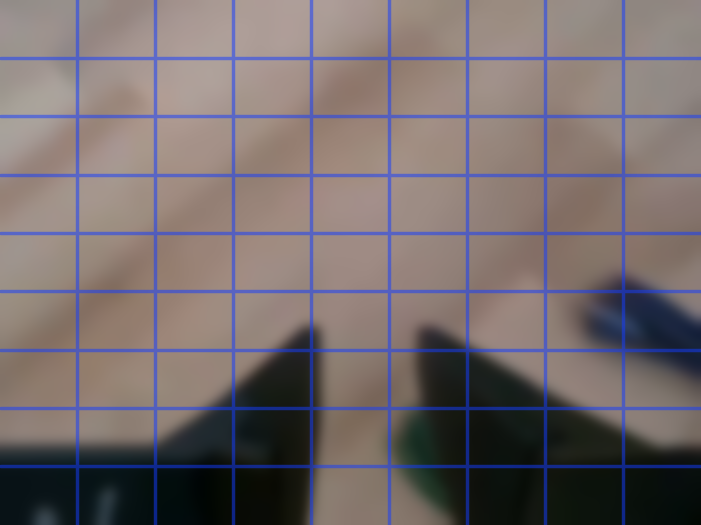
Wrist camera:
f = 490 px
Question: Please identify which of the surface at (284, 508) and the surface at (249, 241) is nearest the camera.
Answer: surface at (284, 508)

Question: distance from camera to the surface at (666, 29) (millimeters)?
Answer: 270

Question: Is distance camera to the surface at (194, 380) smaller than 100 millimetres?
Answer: Nope

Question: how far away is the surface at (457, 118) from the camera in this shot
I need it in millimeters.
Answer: 260

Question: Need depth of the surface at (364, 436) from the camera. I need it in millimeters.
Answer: 219

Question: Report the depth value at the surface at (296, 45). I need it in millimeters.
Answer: 275

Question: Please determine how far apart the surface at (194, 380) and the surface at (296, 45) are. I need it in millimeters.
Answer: 190

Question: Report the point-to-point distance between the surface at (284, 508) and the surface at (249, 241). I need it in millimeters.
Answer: 190

